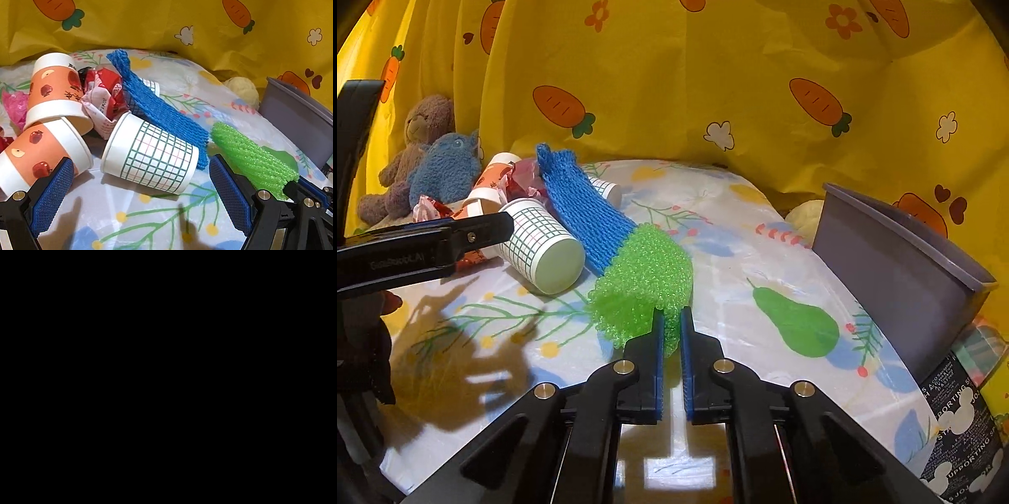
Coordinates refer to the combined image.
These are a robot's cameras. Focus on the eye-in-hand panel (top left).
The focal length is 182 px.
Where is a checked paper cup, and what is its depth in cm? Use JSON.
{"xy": [156, 155], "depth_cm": 14.6}
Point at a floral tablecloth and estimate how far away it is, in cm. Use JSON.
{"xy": [144, 232], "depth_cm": 13.1}
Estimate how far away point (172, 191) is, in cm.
15.2
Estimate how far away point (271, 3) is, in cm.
45.4
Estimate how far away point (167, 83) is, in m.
0.366
